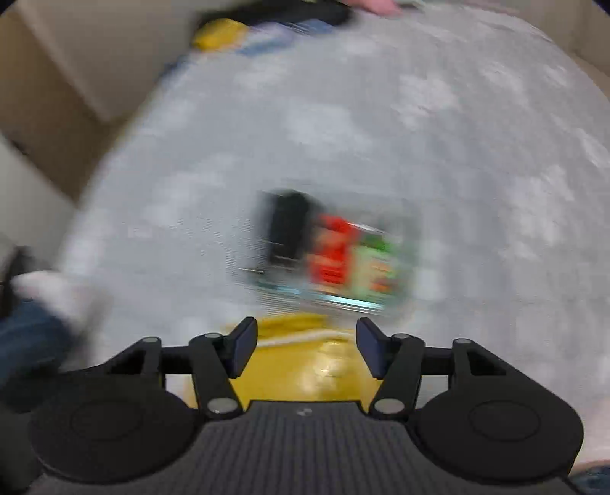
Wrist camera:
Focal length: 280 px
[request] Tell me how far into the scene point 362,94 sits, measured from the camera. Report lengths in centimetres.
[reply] 47.3 centimetres.
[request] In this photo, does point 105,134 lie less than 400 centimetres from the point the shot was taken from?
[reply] Yes.
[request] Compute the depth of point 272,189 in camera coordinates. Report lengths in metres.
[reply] 0.412 metres.
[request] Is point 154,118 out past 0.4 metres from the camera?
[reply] Yes.
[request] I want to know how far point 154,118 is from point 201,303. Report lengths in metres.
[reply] 0.580 metres.
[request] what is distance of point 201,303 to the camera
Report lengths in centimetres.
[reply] 35.6 centimetres.
